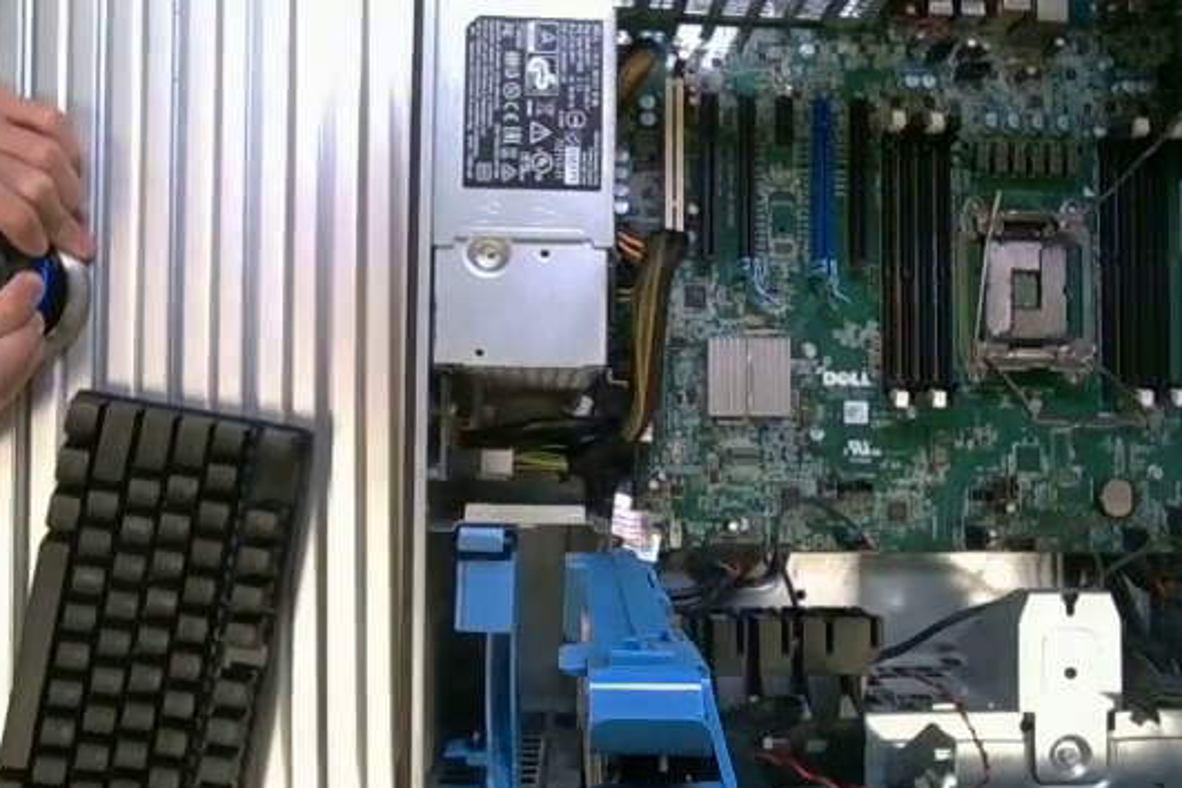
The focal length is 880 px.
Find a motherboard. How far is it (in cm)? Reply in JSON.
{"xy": [924, 337], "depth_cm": 47.5}
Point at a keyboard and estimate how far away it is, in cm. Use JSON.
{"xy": [163, 570], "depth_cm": 44.2}
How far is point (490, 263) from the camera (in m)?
0.320
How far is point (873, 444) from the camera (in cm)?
47.4
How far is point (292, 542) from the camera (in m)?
0.466
